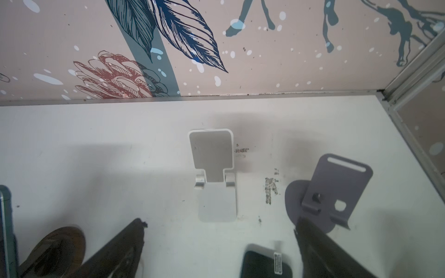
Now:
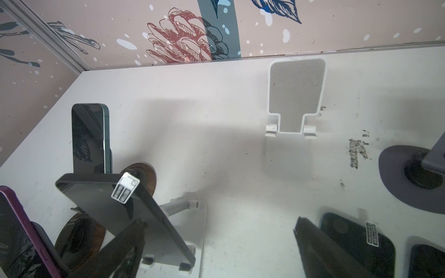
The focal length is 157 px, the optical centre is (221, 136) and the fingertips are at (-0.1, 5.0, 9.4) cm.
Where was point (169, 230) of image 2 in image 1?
out of view
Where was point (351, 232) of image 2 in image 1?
[263, 265]
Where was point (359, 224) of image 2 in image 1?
[269, 256]
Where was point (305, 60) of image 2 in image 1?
[215, 131]
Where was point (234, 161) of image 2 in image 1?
[171, 210]
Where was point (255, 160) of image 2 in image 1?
[190, 207]
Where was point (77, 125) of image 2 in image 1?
out of view
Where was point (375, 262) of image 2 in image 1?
out of view
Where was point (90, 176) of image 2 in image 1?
out of view
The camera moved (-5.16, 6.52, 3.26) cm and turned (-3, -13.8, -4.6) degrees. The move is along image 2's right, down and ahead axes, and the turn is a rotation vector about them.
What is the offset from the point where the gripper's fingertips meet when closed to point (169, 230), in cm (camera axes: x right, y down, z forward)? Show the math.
Match in image 1: out of view, so can't triangulate
Estimated depth ≈ 13.1 cm
Right of the camera ≈ -4.4 cm
Down from the camera ≈ 7.4 cm
Offset = (right, down, depth) - fingertips = (-4.4, 7.4, 13.1) - (-0.1, 5.0, 9.4) = (-4.3, 2.4, 3.7) cm
Between the fingers? no
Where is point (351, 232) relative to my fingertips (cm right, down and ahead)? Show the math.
Match in image 1: (263, 265)
Lens distortion: small
Corrected for the turn = (263, 265) rotated by (3, 13.8, 4.6) degrees = (293, 267)
Shift in x = 293 - 351 = -58 px
Pixels from centre = 293 - 221 = 72 px
Depth = (focal length * move right - pixels from centre * move ahead) / shift = (157 * (-5.16) - 72 * 3.26) / (-58) = (-810.12 - 234.72) / (-58) = -1044.84 / (-58) = 18.0 cm
Right of the camera ≈ 15.0 cm
Down from the camera ≈ 10.5 cm
Offset = (right, down, depth) - fingertips = (15.0, 10.5, 18.0) - (-0.1, 5.0, 9.4) = (15.1, 5.5, 8.6) cm
Between the fingers? no
